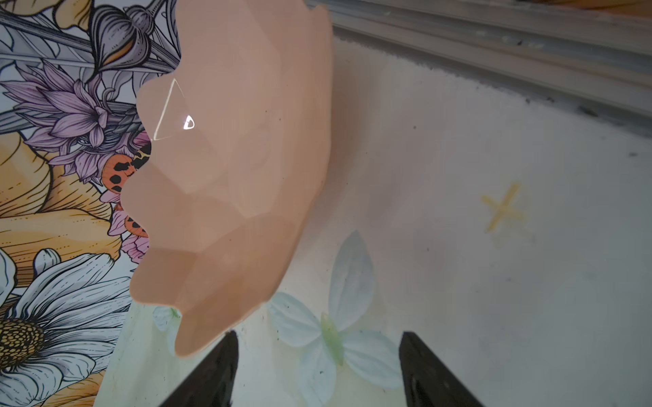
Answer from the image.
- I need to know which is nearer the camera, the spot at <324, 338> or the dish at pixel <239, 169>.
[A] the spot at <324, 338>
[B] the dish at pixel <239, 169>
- [A] the spot at <324, 338>
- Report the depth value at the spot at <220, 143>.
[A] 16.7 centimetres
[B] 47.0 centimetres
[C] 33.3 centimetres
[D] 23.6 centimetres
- [D] 23.6 centimetres
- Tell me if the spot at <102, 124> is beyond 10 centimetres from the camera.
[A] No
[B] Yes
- [B] Yes
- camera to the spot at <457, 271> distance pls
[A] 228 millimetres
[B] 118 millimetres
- [B] 118 millimetres
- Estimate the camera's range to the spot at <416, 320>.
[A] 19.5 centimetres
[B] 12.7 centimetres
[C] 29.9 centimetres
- [B] 12.7 centimetres
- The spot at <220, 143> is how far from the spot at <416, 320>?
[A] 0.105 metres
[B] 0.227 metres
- [B] 0.227 metres
